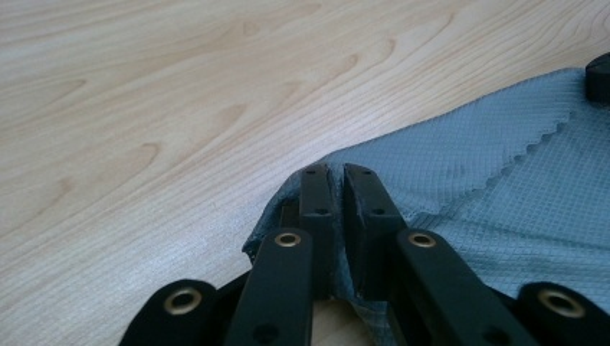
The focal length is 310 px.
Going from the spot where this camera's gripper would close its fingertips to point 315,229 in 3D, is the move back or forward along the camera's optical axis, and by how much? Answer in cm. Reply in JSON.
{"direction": "back", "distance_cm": 3.5}

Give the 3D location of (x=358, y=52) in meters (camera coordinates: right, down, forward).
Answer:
(0.036, -0.081, 0.208)

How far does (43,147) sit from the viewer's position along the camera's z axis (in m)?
0.154

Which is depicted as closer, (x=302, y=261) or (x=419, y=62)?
(x=302, y=261)

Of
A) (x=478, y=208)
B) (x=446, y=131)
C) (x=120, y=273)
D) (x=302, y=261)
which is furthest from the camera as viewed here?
(x=446, y=131)

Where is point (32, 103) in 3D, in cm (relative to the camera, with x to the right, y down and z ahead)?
(-14.7, -3.8, 16.7)

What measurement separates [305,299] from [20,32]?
0.249 m

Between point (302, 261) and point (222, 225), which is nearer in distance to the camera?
point (302, 261)

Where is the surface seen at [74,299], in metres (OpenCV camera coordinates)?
(-0.091, 0.049, 0.122)

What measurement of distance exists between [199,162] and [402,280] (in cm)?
12.0

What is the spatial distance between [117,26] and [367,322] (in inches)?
8.92

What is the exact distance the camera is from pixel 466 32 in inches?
9.03

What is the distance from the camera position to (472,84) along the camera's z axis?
202 millimetres

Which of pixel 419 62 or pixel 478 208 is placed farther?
pixel 419 62

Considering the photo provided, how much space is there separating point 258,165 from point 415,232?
0.331 ft

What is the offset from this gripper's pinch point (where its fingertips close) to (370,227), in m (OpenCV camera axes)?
(0.007, 0.006, -0.036)

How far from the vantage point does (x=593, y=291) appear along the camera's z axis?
0.388ft

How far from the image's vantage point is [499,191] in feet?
0.520

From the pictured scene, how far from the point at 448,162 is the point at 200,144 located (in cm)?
13.0

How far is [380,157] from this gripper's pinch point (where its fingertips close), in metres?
0.057

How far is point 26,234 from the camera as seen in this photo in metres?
0.133

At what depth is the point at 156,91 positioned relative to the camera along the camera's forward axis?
0.178 metres

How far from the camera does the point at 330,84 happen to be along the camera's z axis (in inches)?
7.54

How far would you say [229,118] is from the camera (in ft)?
0.564

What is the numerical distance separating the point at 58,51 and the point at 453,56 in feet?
0.831

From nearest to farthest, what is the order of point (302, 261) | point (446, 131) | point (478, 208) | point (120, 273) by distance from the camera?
point (302, 261), point (120, 273), point (478, 208), point (446, 131)

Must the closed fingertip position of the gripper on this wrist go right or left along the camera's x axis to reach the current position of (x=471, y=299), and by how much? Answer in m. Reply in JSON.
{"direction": "right", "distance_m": 0.019}
